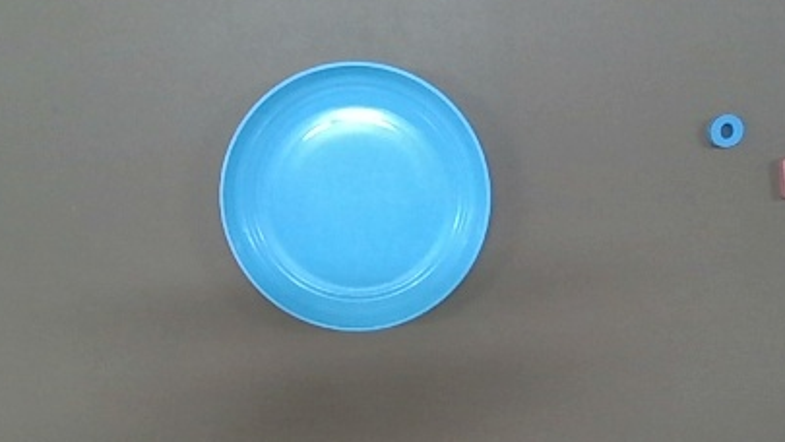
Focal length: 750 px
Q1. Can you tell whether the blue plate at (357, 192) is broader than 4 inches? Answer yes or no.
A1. yes

